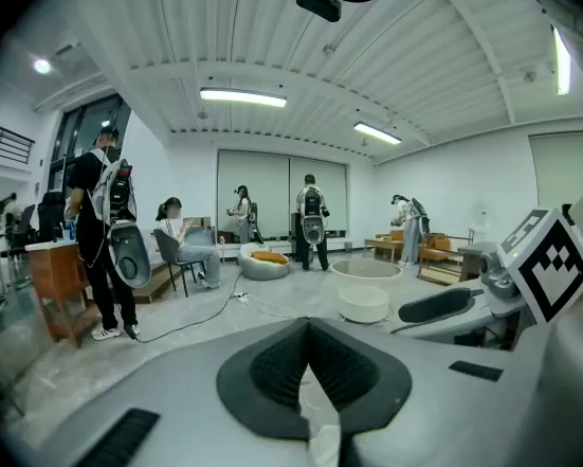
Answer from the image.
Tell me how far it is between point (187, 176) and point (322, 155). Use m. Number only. 3.29
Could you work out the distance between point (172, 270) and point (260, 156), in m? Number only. 3.11
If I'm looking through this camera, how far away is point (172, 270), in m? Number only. 2.34
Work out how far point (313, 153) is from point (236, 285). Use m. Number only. 3.59
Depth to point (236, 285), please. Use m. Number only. 2.12
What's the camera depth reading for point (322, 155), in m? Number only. 3.98
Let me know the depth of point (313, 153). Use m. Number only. 3.91
